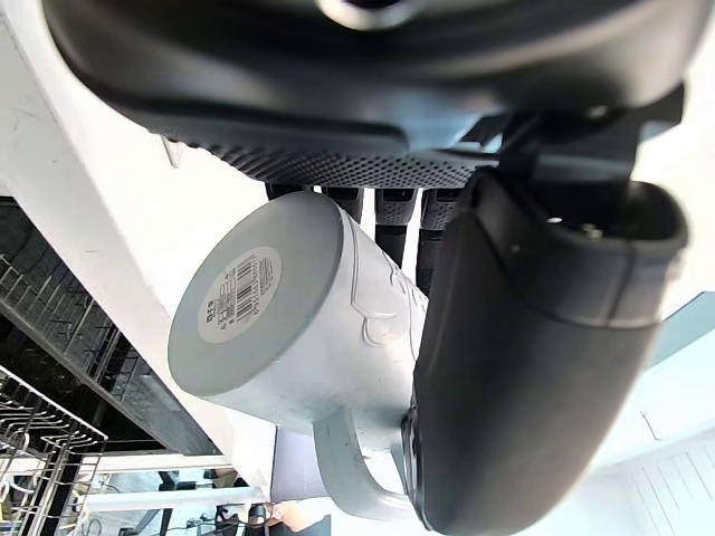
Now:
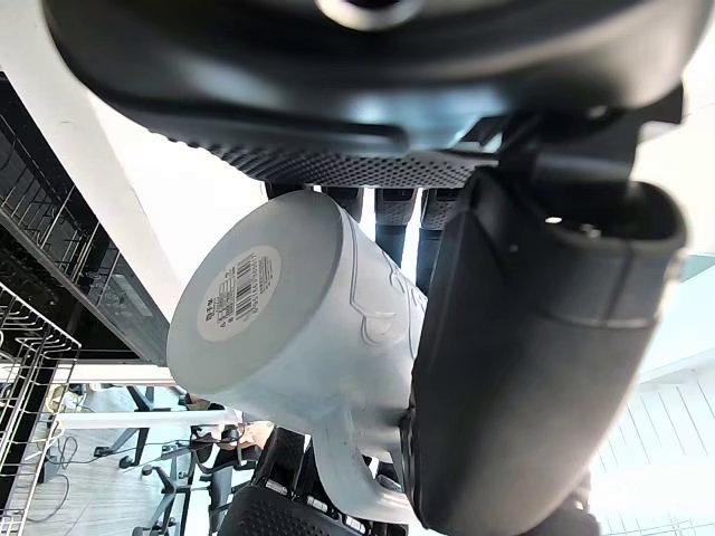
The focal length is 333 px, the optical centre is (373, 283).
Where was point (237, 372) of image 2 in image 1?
moved
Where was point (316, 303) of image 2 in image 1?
moved
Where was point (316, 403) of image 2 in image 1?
moved
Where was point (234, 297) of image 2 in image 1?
moved
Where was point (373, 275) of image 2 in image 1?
moved
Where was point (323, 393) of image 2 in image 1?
moved
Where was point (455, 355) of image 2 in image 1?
on the gripper
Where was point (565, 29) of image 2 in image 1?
on the gripper
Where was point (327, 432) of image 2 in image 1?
moved
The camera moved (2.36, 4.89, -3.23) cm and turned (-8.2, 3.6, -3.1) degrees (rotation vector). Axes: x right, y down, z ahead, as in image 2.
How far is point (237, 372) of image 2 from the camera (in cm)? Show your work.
In image 1: it moved, so can't triangulate
Depth by eye ≈ 8.3 cm
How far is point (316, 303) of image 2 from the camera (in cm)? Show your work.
In image 1: it moved, so can't triangulate
Depth by eye ≈ 8.1 cm
